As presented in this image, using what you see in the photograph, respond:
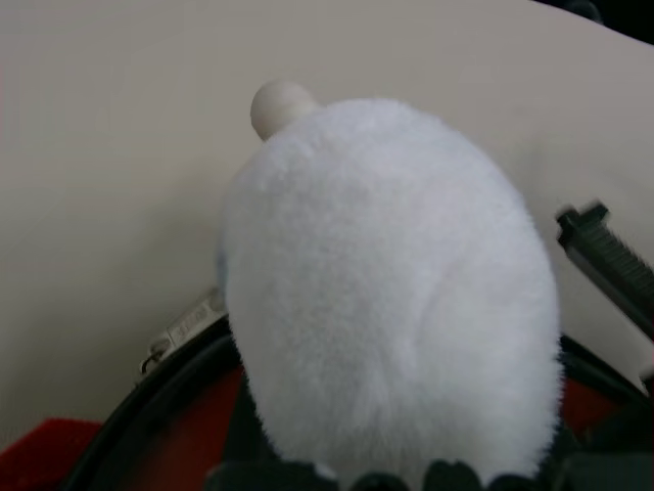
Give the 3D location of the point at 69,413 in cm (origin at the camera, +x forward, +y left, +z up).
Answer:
(11.4, 7.5, -4.8)

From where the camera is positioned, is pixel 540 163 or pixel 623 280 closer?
pixel 623 280

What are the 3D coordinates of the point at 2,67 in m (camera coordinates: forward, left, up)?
(0.171, 0.141, 0.078)

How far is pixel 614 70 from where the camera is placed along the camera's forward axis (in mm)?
304

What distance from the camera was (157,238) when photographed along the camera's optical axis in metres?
0.144

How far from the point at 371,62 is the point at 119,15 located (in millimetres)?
139

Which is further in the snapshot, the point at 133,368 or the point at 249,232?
the point at 133,368

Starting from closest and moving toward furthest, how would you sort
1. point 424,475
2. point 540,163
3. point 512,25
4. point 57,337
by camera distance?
point 424,475 → point 57,337 → point 540,163 → point 512,25

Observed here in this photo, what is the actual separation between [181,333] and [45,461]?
0.112 ft

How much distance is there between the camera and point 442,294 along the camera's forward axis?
5.8cm

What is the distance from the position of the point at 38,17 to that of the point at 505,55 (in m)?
0.279

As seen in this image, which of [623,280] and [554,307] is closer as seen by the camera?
[554,307]

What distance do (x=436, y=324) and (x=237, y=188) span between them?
40 mm

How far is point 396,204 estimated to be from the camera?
2.37 inches

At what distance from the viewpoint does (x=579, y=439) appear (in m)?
0.081

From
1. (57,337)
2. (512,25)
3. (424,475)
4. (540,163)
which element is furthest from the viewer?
(512,25)

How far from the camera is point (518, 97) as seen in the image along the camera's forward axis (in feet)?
0.820

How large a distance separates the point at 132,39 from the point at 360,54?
0.408 feet

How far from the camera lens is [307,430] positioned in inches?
2.29

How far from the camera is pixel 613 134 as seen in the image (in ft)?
0.820

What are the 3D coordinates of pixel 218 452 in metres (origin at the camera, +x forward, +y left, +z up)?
(0.070, 0.019, -0.036)

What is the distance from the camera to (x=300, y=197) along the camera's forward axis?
62mm

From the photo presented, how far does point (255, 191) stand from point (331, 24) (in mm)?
229
